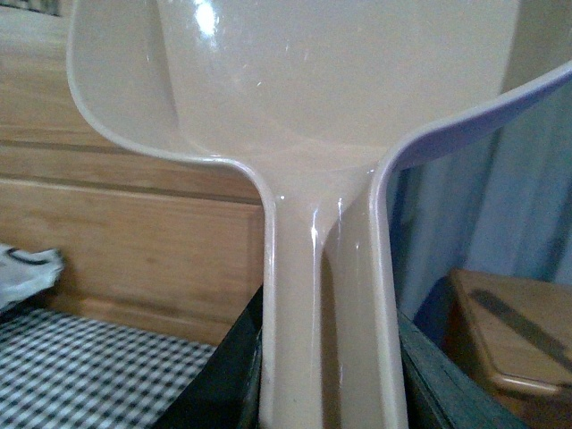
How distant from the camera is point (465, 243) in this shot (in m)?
0.77

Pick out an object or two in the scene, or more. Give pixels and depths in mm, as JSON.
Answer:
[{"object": "beige plastic dustpan", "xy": [340, 89], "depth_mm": 177}]

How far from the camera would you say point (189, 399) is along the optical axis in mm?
61

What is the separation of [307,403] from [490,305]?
70.5 cm

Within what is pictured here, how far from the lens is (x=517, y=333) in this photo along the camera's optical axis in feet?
1.88

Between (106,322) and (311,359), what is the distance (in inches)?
26.56

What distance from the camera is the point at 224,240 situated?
57.0 centimetres

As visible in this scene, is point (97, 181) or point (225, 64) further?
point (97, 181)

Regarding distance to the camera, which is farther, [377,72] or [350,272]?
[377,72]

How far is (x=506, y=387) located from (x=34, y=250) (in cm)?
80.6

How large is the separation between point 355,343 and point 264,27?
17.0 cm

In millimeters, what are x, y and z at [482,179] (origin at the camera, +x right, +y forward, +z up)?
(402, 726, 82)

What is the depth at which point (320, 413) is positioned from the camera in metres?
0.08

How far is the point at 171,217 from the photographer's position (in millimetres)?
578

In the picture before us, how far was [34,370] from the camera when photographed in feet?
1.67

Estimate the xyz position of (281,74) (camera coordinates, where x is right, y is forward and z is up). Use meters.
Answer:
(-0.002, 0.185, 0.075)

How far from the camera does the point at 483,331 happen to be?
579 mm

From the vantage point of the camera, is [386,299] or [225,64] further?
[225,64]
